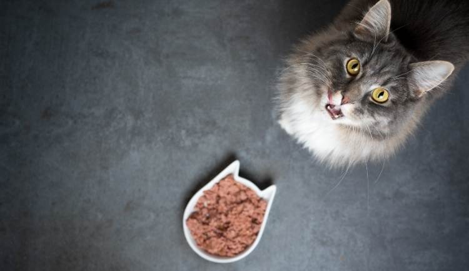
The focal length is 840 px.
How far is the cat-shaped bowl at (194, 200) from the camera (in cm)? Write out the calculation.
Opposite edges: (252, 182), (201, 258)
True size ≈ 13.9 cm
Apparent size = √((252 − 201)² + (258 − 182)²) = 92 px
Depth = focal length × true size ÷ apparent size = 840 × 13.9 ÷ 92 = 126.9 cm
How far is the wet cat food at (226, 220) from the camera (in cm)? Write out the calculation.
Opposite edges: (249, 187), (203, 251)
True size ≈ 11.9 cm
Apparent size = √((249 − 203)² + (251 − 187)²) = 79 px
Depth = focal length × true size ÷ apparent size = 840 × 11.9 ÷ 79 = 126.5 cm
